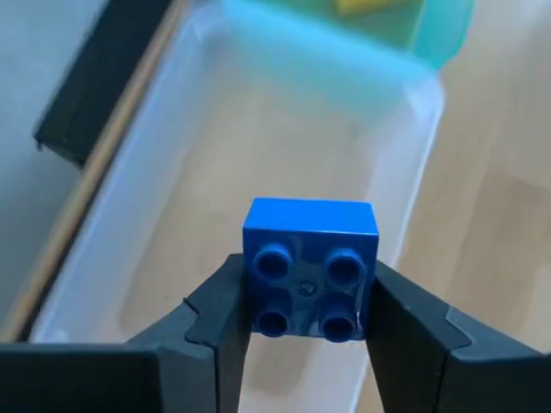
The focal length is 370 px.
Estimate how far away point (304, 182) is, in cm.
23.7
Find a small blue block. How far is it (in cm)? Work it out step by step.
Location: (309, 267)
Edge pixels: (304, 337), (312, 199)
Apparent span = sqrt((312 - 304)^2 + (337 - 199)^2) = 138 px
Physical span: about 3.6 cm
Distance = focal length * physical span / apparent span = 370 * 3.6 / 138 = 9.7 cm
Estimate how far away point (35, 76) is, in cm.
108.8
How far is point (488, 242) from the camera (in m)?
0.237
